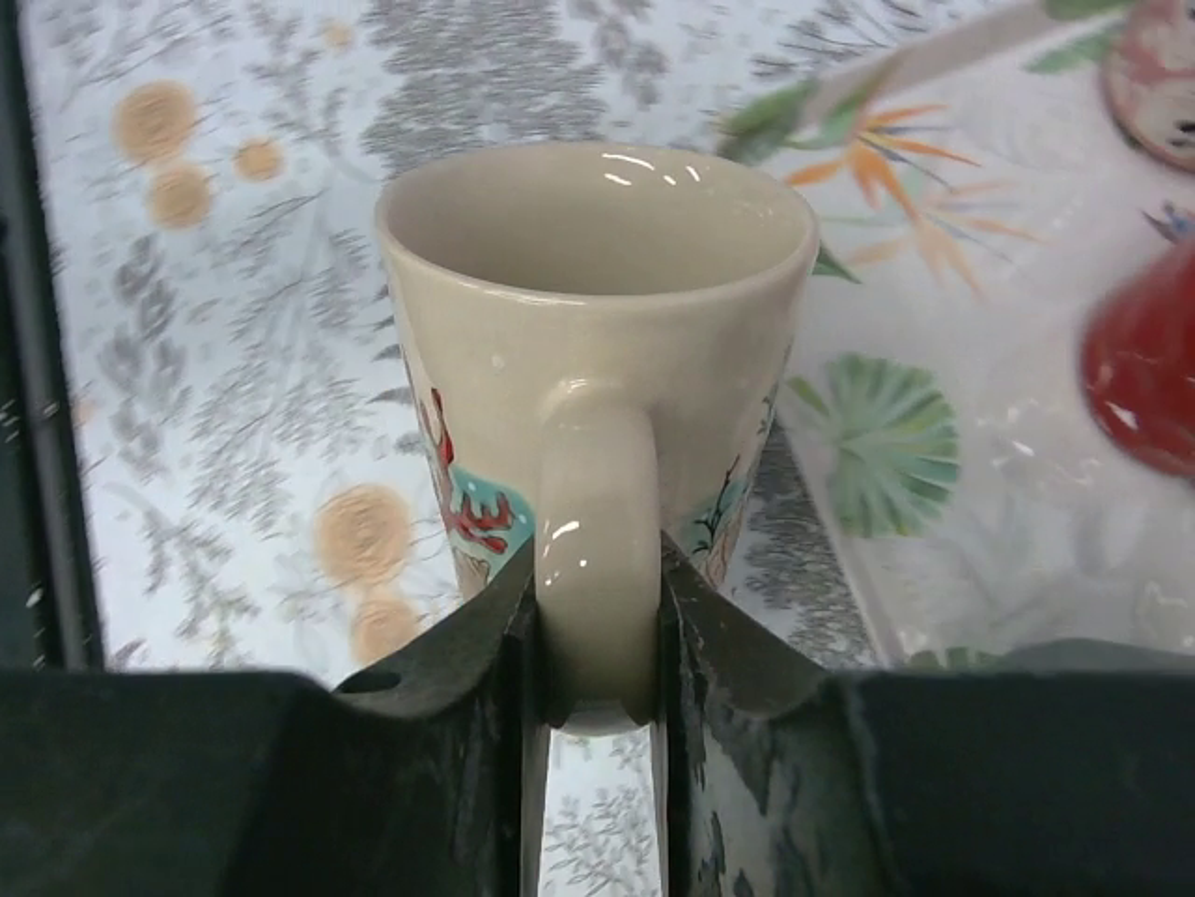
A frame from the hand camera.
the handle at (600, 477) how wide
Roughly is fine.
About 2 cm
